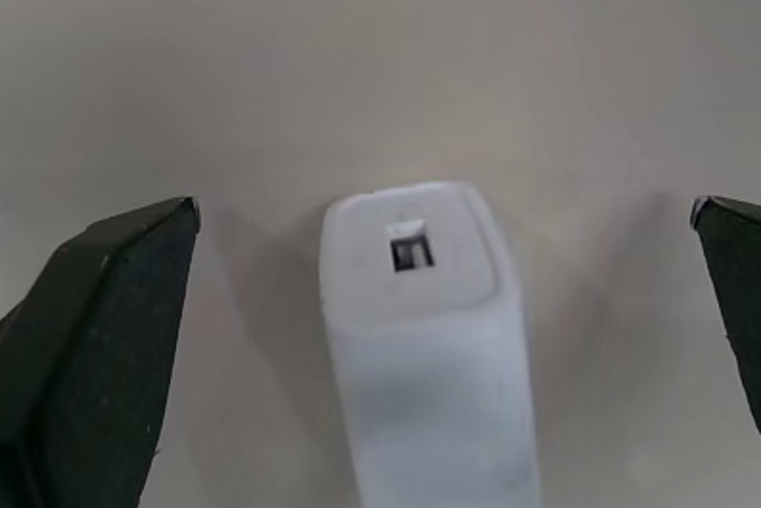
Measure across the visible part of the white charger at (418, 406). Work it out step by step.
Physical size ~ 2.1 cm
Endpoints: (345, 414), (530, 394)
Apparent size = sqrt((530 - 345)**2 + (414 - 394)**2) = 186 px
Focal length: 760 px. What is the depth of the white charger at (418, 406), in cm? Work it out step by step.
Depth = focal length * physical size / apparent size = 760 * 2.1 / 186 = 8.6 cm
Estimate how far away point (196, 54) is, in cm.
10.4
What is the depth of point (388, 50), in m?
0.104
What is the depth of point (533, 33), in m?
0.104
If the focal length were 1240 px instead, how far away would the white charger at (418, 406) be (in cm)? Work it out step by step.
Depth = focal length * physical size / apparent size = 1240 * 2.1 / 186 = 14.0 cm
